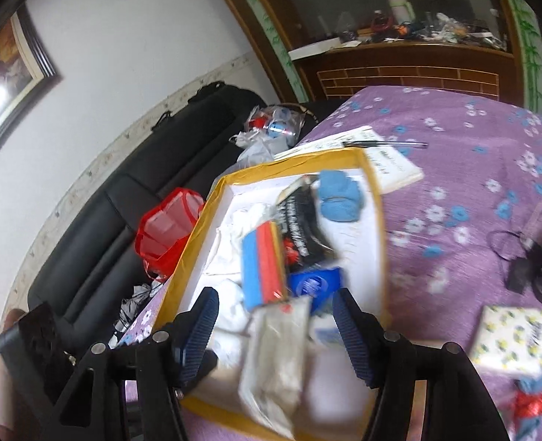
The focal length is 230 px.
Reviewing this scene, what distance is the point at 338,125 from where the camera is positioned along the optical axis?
1.350 feet

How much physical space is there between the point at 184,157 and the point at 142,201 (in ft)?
0.99

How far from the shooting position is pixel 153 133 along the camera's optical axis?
1037mm

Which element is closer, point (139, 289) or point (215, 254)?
point (215, 254)

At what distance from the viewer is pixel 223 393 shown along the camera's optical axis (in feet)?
0.56

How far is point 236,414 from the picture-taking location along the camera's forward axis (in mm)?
142

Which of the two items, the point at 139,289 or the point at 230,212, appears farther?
the point at 139,289

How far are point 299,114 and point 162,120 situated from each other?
752mm

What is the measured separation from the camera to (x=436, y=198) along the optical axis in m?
0.22

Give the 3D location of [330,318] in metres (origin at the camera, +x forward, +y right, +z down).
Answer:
(0.165, 0.048, 0.077)

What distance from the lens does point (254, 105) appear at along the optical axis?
1241 mm

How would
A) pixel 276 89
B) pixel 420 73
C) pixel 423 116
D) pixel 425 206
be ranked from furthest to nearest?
pixel 276 89 > pixel 420 73 > pixel 423 116 > pixel 425 206

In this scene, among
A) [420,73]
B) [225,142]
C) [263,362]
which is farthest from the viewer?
[225,142]

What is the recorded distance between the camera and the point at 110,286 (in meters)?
0.82

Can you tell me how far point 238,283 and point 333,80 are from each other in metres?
1.24

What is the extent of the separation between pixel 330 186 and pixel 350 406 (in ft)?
0.71

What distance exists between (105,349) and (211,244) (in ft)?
0.86

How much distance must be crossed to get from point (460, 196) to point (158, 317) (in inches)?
15.21

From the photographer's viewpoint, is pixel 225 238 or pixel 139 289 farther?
pixel 139 289

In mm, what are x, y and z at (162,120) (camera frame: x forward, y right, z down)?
(1078, -598, -558)

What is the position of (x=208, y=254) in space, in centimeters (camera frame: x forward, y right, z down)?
(31.0, -8.8, 4.7)

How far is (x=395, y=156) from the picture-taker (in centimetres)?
29.4

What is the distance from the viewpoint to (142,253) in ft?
1.77
